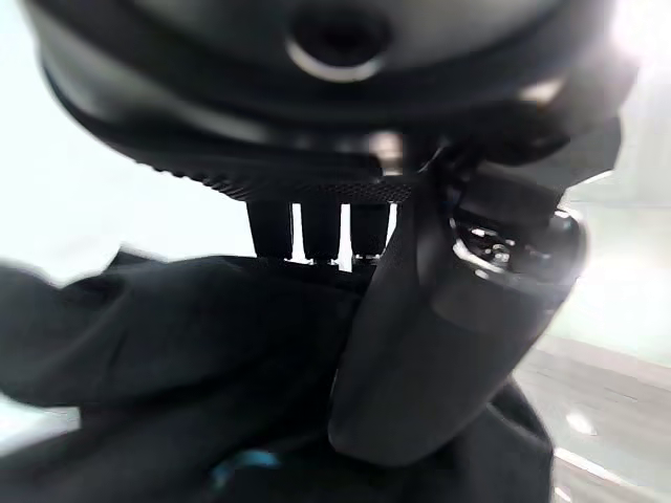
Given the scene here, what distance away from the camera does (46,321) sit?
4.31 inches

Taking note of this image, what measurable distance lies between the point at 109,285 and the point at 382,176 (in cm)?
10.8

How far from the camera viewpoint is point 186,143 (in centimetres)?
5.7

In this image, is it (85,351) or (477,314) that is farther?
(85,351)

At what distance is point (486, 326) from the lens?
62 mm

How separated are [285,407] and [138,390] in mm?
45

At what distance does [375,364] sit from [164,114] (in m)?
0.065

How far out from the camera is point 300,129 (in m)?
0.054

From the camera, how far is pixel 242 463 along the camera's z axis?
95 mm

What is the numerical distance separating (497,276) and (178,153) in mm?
63

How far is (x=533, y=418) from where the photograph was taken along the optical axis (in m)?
0.102

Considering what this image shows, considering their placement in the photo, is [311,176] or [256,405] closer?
[311,176]

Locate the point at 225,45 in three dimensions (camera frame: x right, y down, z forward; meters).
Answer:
(-0.016, -0.028, 0.041)

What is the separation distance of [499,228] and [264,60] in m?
0.051

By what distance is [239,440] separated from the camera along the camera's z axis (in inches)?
3.85

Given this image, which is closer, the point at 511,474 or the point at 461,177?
the point at 461,177

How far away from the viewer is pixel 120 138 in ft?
0.180

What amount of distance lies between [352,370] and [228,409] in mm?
47

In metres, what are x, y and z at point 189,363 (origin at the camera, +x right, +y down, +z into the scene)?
(-0.052, 0.032, 0.103)

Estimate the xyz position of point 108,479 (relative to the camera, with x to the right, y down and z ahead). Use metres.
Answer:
(-0.067, 0.059, 0.087)

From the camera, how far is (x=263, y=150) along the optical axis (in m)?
0.059
